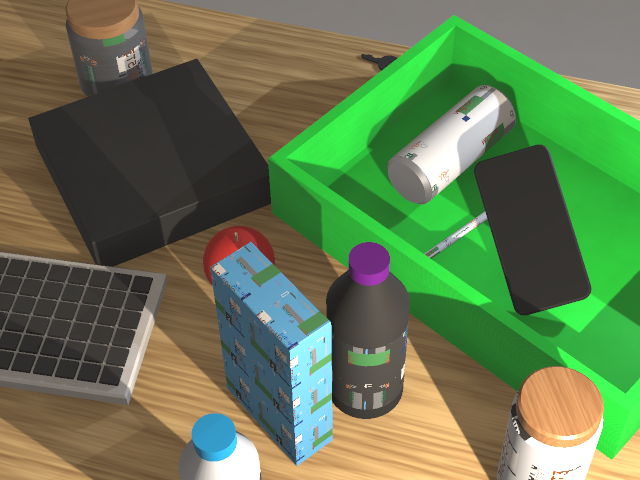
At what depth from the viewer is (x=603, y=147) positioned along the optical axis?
1113 millimetres

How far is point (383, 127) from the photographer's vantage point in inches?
45.74

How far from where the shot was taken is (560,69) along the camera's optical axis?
246.0cm

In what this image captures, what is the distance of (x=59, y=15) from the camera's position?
129.0 cm

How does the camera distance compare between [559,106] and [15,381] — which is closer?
[15,381]

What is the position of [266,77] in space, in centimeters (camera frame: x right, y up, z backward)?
(-5.5, 16.8, -122.5)

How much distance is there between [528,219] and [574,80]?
247 millimetres

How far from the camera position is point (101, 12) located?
1.14 meters

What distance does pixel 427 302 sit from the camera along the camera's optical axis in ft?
3.29

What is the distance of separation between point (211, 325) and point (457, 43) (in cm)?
38.1

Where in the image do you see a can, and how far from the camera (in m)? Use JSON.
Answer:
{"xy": [451, 144], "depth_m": 1.089}

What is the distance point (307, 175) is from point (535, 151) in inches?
7.90

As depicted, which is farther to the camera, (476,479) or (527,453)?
(476,479)

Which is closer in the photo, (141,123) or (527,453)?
(527,453)

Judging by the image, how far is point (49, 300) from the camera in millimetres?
1030

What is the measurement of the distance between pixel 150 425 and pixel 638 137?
1.645ft

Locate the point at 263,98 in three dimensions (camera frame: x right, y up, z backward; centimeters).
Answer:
(-5.7, 14.4, -120.6)

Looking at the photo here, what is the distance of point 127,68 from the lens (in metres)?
1.17
